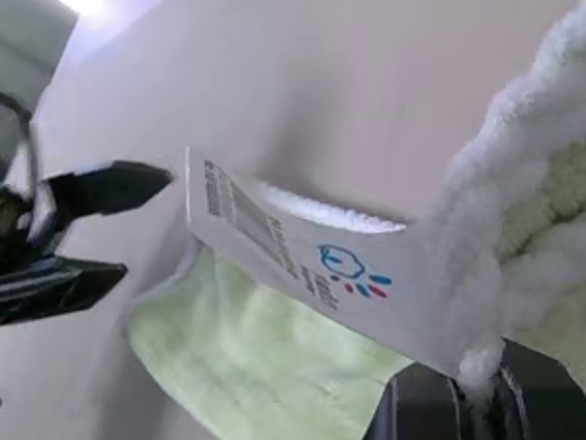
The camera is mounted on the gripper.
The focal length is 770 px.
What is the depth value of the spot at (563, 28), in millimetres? The spot at (563, 28) sits about 98 millimetres away.
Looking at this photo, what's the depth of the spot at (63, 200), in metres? Roughly 0.438 metres from the viewpoint.
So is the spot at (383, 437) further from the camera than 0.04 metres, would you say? yes
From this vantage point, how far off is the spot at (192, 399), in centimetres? It's about 37.0 centimetres away.
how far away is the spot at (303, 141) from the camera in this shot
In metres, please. The depth is 0.450 metres.
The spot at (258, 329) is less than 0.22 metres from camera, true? no
